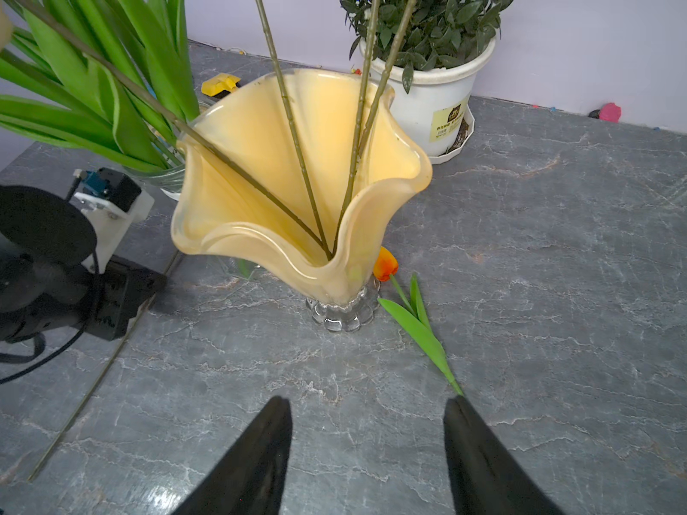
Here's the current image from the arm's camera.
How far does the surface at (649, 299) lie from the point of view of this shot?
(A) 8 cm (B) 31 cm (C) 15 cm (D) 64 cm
B
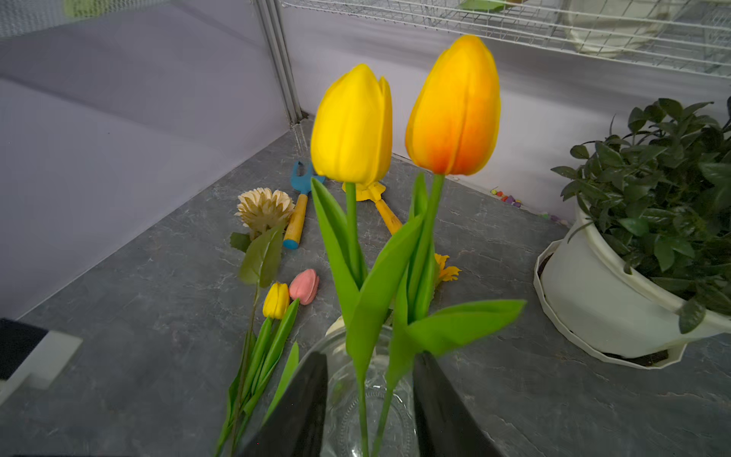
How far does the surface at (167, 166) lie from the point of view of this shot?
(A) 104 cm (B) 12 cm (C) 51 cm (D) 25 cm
C
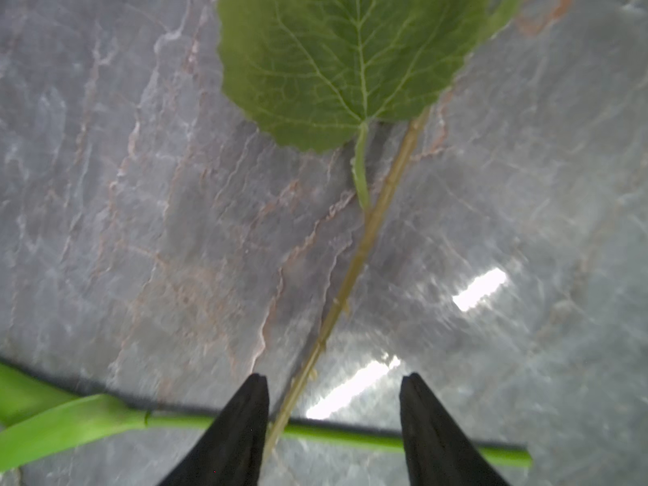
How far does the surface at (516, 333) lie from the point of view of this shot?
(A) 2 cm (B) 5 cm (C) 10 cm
C
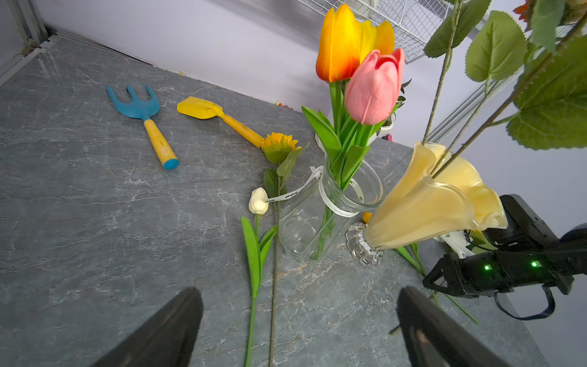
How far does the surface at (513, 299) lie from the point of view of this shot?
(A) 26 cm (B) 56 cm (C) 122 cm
B
